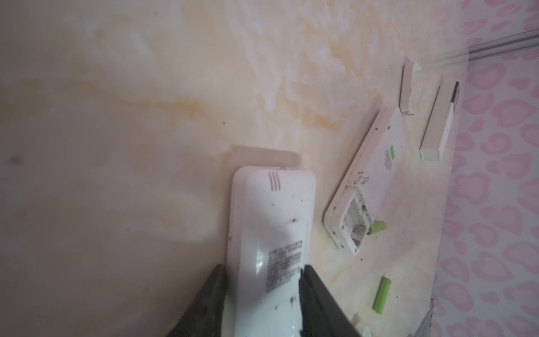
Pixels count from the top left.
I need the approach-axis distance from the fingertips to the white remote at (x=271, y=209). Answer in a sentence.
The approach-axis offset between the TCP and the white remote at (x=271, y=209) is 1.3 cm.
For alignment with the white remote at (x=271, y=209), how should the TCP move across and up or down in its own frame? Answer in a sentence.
The in-plane displacement from the gripper axis to the white remote at (x=271, y=209) amounts to 0.5 cm right and 2.9 cm up.
